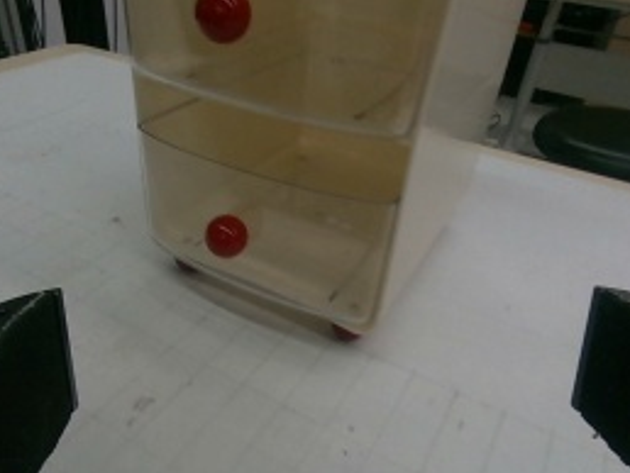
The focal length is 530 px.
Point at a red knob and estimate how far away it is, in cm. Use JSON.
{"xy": [225, 28], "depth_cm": 17.2}
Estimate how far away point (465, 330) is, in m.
0.256
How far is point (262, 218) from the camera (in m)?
0.214
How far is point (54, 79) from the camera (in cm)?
53.3
